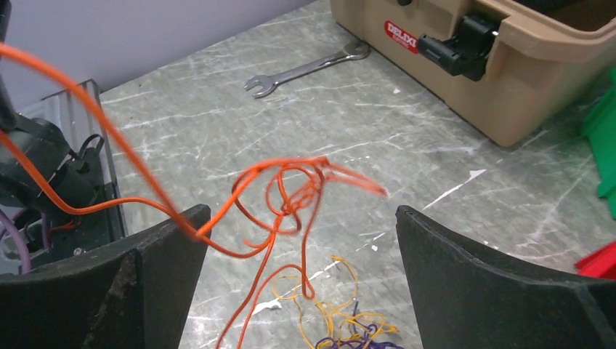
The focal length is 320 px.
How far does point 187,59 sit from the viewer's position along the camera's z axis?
612 millimetres

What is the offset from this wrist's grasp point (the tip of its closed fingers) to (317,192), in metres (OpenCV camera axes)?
(0.010, 0.006, 0.249)

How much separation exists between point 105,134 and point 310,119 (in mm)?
344

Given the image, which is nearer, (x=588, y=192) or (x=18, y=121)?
(x=18, y=121)

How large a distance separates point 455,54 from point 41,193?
0.47 metres

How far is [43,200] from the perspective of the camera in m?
0.36

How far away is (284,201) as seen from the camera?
1.291 feet

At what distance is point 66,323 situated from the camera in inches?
2.51

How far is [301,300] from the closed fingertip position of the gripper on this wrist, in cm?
22.0

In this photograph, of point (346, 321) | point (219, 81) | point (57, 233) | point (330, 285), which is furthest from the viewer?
point (219, 81)

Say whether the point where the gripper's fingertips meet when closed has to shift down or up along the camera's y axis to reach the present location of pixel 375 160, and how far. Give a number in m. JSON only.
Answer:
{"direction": "up", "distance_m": 0.036}

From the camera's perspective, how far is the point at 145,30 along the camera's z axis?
0.59 meters

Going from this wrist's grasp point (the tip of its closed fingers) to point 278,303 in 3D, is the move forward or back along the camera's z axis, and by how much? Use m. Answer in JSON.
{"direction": "forward", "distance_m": 0.187}

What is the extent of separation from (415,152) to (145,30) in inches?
21.14

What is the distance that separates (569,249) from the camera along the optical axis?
1.082 ft

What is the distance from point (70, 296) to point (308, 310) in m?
0.29

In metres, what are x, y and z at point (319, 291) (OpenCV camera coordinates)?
(0.007, 0.127, 0.338)

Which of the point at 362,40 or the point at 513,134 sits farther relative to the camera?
the point at 362,40

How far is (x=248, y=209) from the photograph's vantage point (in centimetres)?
40.5

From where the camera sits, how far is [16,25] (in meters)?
0.49

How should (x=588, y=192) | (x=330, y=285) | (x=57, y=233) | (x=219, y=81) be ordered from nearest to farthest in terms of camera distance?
(x=330, y=285) → (x=588, y=192) → (x=57, y=233) → (x=219, y=81)

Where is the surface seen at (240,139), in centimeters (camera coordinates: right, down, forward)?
(-11.1, -5.1, 47.5)

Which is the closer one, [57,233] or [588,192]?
[588,192]

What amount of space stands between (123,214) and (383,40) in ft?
1.53

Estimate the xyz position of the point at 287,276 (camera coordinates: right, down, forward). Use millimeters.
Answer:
(-29, 115, 351)

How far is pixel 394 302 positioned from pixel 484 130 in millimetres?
251

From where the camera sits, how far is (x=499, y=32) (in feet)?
0.96
